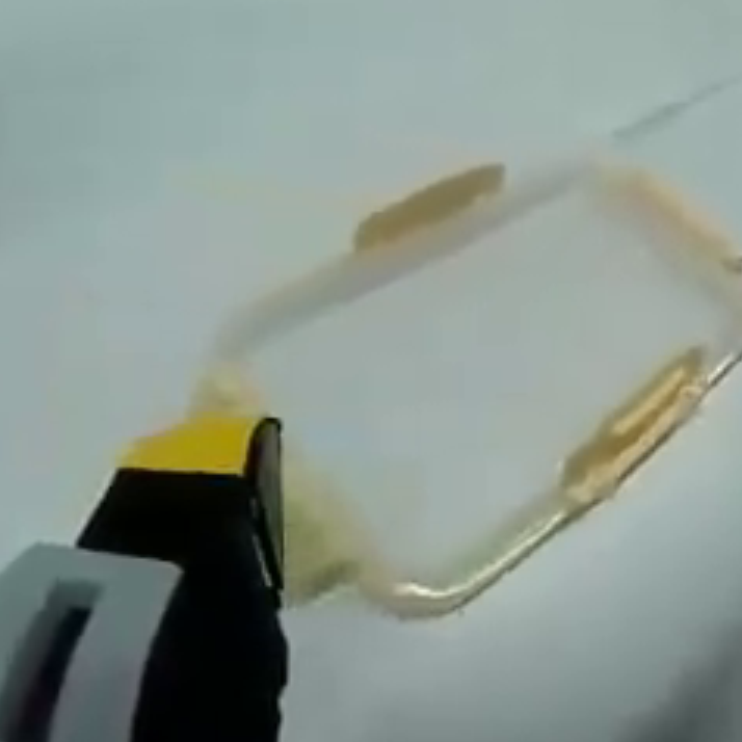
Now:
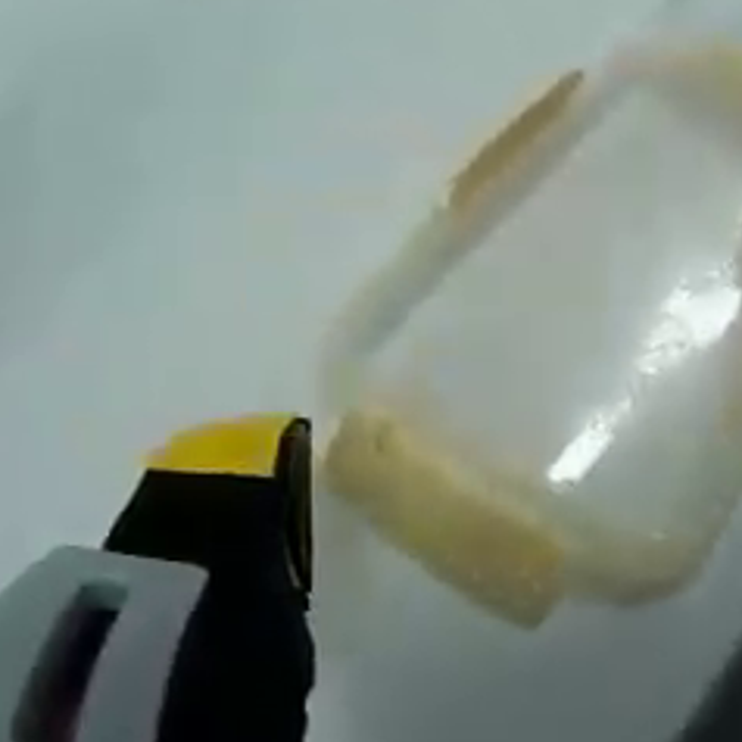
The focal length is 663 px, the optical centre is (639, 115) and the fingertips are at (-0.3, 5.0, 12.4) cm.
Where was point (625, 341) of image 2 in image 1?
[475, 407]
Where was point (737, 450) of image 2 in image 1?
[533, 525]
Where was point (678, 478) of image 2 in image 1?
[469, 533]
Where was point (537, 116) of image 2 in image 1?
[449, 195]
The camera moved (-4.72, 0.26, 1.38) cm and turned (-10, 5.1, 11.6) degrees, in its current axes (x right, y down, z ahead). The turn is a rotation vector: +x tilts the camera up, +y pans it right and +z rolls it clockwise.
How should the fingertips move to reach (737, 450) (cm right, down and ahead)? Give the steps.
Same point in image 1: (533, 525)
Lens distortion: noticeable, but triangulation still works here
With the camera's turn undone = (533, 525) rotated by (10, -5.1, -11.6) degrees = (552, 401)
Parallax in x = 552 − 737 = -185 px
Pixels from centre = 552 − 639 = -87 px
Depth = (focal length × move right − pixels from centre × move ahead) ÷ parallax = (663 × (-4.72) − (-87) × 1.38) ÷ (-185) = (-3129.36 − (-120.06)) ÷ (-185) = -3009.3 ÷ (-185) = 16.3 cm
Right of the camera ≈ 2.7 cm
Down from the camera ≈ 9.2 cm
Offset = (right, down, depth) − fingertips = (2.7, 9.2, 16.3) − (-0.3, 5.0, 12.4) = (3.0, 4.2, 3.9) cm
Would closing now pinch that exact spot? no
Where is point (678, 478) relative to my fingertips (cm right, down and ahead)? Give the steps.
Same point in image 1: (469, 533)
Lens distortion: too large to triangulate
Estimated depth ≈ 14.6 cm
Right of the camera ≈ 1.0 cm
Down from the camera ≈ 9.0 cm
Offset = (right, down, depth) − fingertips = (1.0, 9.0, 14.6) − (-0.3, 5.0, 12.4) = (1.3, 4.0, 2.2) cm
Would closing now pinch that exact spot? no
